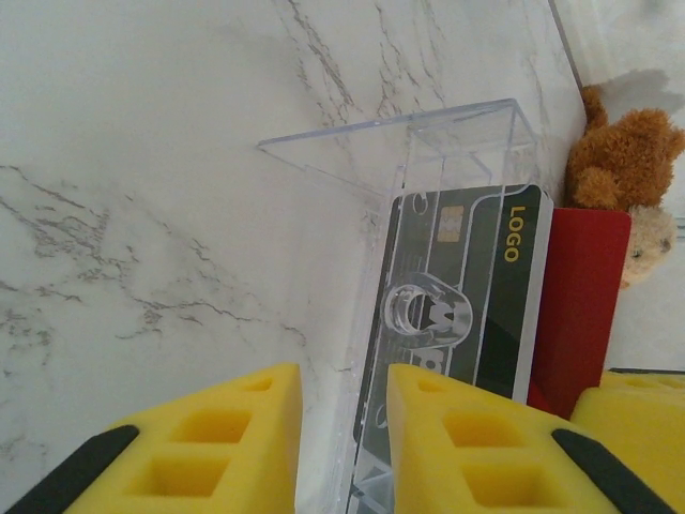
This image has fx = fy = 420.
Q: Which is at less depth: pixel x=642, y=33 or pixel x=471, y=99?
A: The closer one is pixel x=471, y=99.
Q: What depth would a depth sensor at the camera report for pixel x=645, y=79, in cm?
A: 45.4 cm, roughly.
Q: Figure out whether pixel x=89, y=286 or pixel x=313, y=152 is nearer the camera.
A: Pixel x=89, y=286.
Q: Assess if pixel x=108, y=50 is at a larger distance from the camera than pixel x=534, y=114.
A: Nope
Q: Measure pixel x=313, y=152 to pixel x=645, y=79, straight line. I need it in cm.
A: It's about 46.4 cm.
